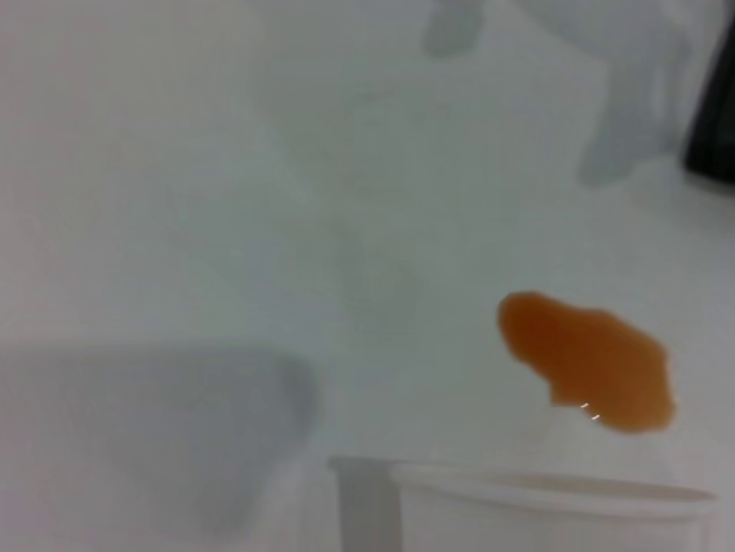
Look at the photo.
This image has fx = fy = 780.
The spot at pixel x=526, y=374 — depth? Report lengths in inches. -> 9.1 in
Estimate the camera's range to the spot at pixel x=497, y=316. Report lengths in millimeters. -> 235 mm
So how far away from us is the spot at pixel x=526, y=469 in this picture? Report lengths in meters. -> 0.222 m
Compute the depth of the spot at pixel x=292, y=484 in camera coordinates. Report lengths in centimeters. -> 21.0 cm
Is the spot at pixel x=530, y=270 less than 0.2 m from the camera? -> Nope
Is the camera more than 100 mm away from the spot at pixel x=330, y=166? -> Yep
